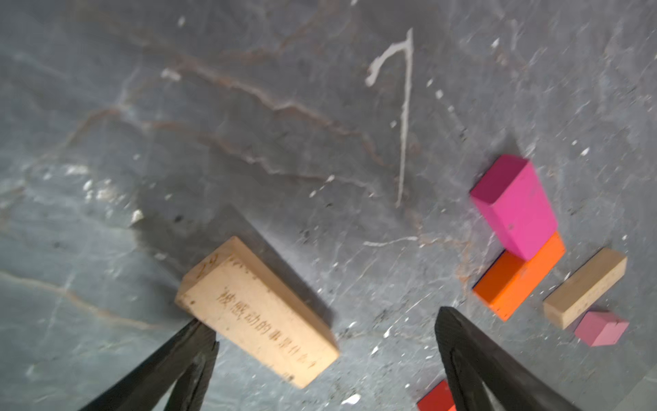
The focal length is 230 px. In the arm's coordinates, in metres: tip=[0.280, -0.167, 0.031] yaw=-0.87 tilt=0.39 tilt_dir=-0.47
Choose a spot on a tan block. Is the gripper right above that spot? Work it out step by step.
Tan block: pixel (256, 309)
Going straight down, the gripper lands at: (313, 292)
Error right in the picture ~ -0.027 m
Error up in the picture ~ 0.011 m, ignoring height (the point only appears below the landing spot because of the viewpoint)
Picture right, in the arm's axes = (cos(yaw), sin(yaw)) = (cos(-0.87), sin(-0.87)) = (0.645, -0.764)
Picture up, in the arm's axes = (-sin(yaw), cos(yaw)) = (0.764, 0.645)
Move = error right * picture right + error up * picture up = -0.027 * (0.645, -0.764) + 0.011 * (0.764, 0.645) = (-0.009, 0.028) m
Target = tip + move = (0.280, -0.167) + (-0.009, 0.028) = (0.271, -0.139) m
Length of the move = sqrt((-0.009)**2 + 0.028**2) = 0.029 m
Lined up (within 0.02 m)? 0.029 >= 0.02, so no
